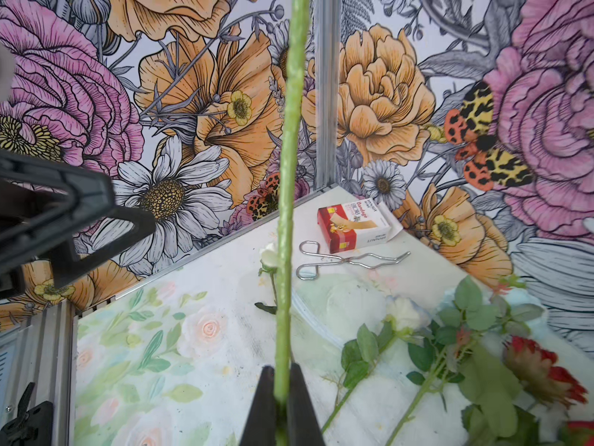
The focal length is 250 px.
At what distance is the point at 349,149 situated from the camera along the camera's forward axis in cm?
66.6

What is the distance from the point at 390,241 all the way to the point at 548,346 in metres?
0.276

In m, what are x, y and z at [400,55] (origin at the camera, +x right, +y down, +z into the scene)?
(0.179, -0.272, 0.462)

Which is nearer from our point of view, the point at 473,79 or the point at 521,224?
the point at 473,79

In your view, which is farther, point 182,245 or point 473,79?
point 182,245

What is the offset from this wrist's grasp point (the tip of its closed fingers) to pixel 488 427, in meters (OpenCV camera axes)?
(0.237, 0.176, 0.216)

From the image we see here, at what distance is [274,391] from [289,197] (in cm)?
5.6

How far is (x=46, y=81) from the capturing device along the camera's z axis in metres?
0.344

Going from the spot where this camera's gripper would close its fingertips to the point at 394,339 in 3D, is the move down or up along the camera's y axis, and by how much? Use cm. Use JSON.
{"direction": "down", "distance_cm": 11.9}

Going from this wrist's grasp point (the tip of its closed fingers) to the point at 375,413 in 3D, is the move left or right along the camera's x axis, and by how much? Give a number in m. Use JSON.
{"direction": "right", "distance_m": 0.114}

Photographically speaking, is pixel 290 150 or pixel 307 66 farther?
pixel 307 66

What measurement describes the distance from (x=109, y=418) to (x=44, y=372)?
6.60 inches

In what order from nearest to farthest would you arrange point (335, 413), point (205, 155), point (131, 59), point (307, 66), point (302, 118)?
1. point (335, 413)
2. point (131, 59)
3. point (205, 155)
4. point (307, 66)
5. point (302, 118)

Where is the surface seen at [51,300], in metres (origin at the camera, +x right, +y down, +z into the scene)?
(-0.524, 0.152, 0.485)

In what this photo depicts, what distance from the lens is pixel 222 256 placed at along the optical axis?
559mm

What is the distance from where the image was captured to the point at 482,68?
379mm

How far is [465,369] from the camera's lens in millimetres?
366

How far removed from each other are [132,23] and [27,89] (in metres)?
0.174

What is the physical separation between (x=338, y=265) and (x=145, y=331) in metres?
0.395

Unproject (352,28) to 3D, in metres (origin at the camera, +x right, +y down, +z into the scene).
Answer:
(0.108, -0.357, 0.516)

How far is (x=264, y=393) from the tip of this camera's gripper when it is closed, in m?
0.020

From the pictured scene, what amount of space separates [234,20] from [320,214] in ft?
1.235

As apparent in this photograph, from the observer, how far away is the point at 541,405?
0.335 meters

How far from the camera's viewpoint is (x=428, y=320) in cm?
39.1

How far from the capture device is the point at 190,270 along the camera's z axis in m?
0.536

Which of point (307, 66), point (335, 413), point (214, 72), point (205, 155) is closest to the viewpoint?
point (335, 413)

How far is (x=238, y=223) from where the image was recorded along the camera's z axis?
0.670 m
